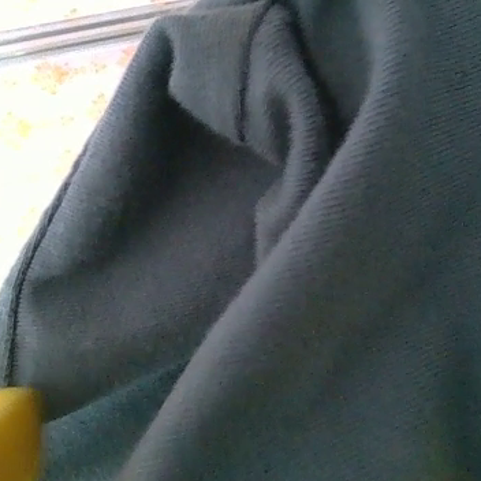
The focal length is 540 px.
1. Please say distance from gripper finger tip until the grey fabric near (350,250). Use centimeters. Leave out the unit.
4.1
